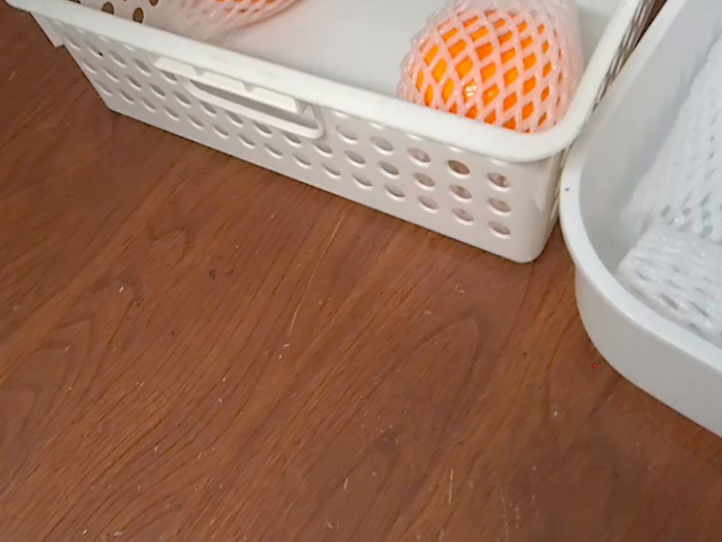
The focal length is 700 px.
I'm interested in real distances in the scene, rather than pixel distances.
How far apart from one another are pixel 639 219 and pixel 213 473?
0.177 m

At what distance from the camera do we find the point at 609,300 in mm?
203

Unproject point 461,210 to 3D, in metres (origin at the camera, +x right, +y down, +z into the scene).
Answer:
(0.037, -0.022, 0.269)

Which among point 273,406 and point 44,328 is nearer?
point 273,406

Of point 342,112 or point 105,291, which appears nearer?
point 342,112

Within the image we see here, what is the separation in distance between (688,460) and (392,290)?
119 mm

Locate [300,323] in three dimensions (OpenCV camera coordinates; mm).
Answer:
(-26, 20, 286)

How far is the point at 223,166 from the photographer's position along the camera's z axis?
333mm

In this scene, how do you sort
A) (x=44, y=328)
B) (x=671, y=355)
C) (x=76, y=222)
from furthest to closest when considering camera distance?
(x=76, y=222), (x=44, y=328), (x=671, y=355)

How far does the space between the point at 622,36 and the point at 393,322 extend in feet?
0.411

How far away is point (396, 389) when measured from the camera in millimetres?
266

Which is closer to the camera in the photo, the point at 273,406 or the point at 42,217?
the point at 273,406

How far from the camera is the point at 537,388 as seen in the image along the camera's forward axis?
25.7 cm

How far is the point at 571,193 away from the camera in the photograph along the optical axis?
219 mm

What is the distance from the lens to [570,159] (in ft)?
0.738

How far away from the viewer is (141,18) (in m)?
0.369

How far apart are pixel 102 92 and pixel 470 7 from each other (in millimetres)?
187

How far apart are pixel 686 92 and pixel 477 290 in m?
0.105

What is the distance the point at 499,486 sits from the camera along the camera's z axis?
0.243 m

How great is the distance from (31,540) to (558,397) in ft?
0.664

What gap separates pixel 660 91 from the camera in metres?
0.253

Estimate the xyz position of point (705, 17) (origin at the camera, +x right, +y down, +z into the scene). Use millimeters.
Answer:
(129, -89, 267)

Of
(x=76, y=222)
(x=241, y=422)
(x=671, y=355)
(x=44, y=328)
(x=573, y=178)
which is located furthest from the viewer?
(x=76, y=222)
